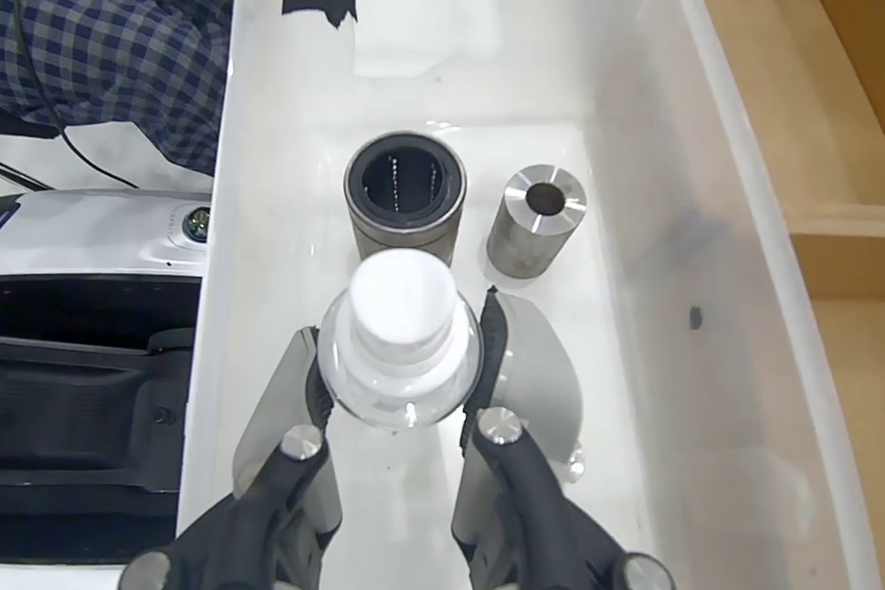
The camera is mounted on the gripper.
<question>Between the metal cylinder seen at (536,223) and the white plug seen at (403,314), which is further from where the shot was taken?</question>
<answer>The metal cylinder</answer>
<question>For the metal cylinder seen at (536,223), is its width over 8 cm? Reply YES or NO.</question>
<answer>NO</answer>
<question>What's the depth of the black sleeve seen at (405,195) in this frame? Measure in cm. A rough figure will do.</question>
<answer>~21 cm</answer>
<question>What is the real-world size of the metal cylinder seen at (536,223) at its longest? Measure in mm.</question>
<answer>~61 mm</answer>
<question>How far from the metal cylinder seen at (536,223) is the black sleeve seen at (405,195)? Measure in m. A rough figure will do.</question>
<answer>~0.06 m</answer>
